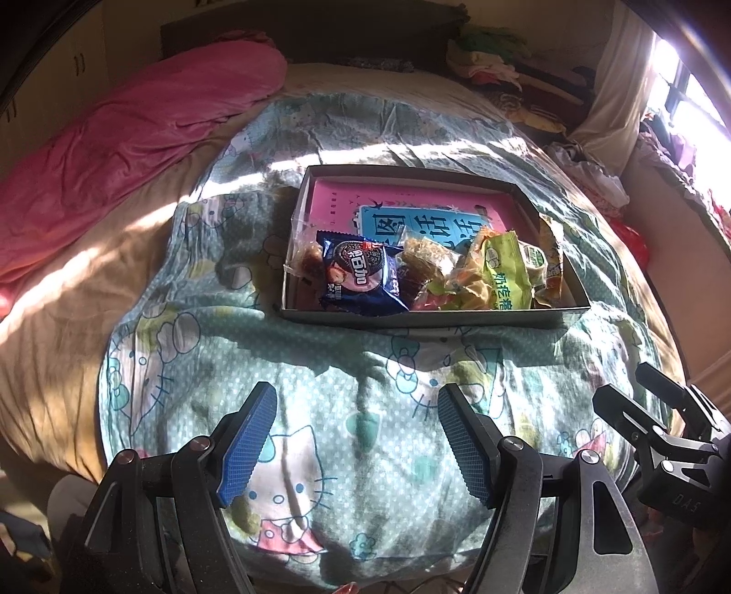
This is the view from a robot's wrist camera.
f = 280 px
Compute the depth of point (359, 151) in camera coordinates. roughly 414 millimetres
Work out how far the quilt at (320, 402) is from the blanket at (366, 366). roughly 44 millimetres
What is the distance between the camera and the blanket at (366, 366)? roughly 212 millimetres
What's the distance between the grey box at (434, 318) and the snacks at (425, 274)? roughly 44 millimetres
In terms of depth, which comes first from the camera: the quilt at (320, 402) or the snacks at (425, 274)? the quilt
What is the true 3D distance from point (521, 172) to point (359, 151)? roughly 348 millimetres
